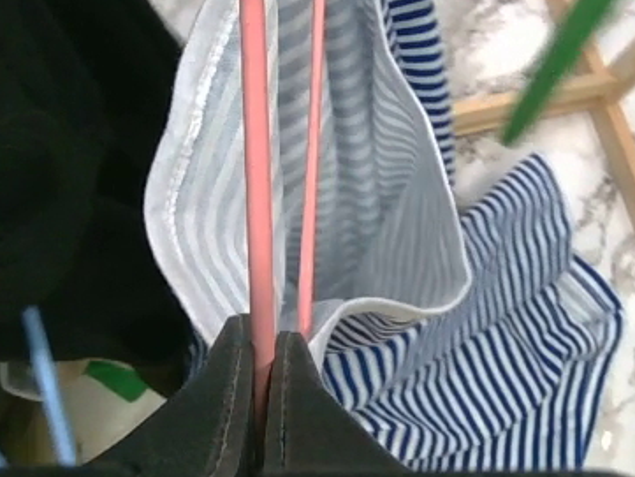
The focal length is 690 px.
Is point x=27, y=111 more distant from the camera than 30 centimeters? nope
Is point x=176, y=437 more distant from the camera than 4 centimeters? yep
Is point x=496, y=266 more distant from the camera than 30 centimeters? yep
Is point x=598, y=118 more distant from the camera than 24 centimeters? yep
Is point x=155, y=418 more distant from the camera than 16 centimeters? nope
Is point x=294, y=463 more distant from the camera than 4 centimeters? yep
